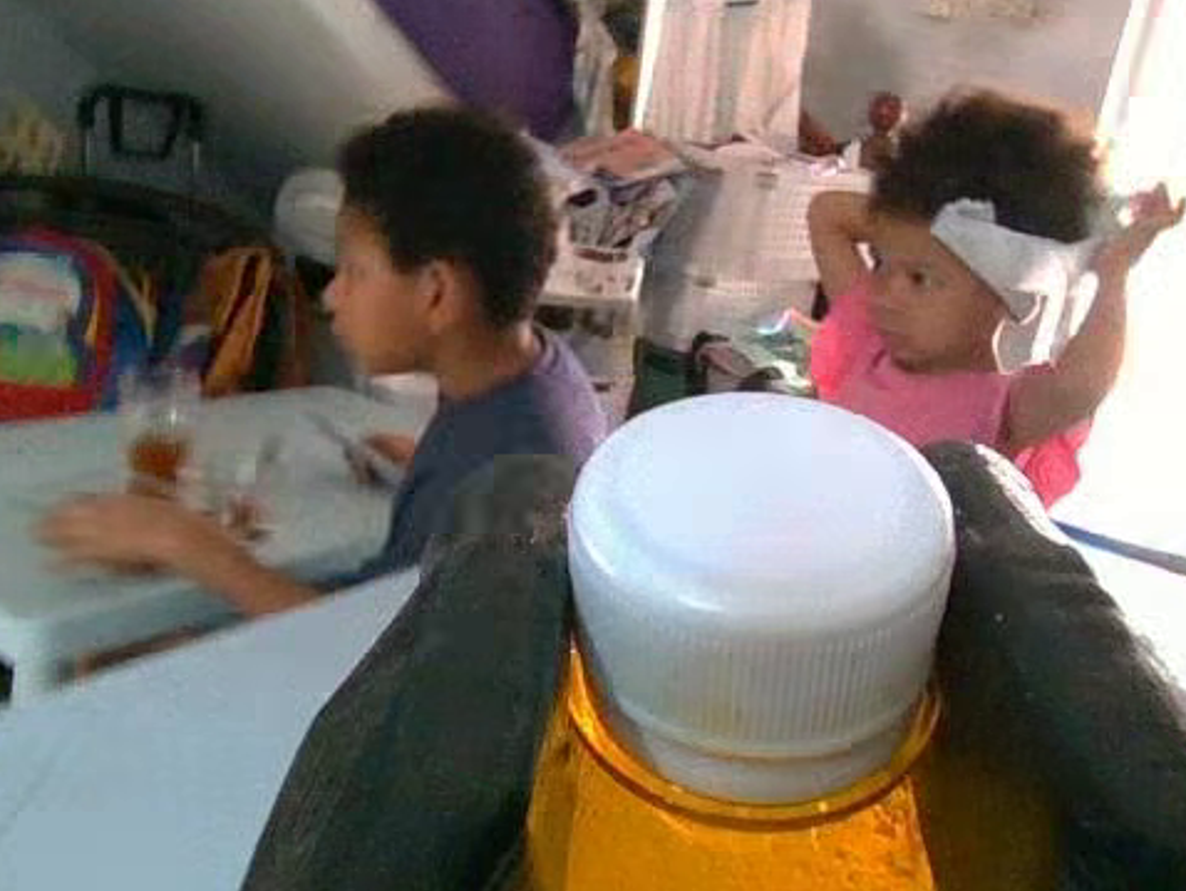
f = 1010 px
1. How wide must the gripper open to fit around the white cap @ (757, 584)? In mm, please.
25mm
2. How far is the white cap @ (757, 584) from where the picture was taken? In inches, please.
2.5in
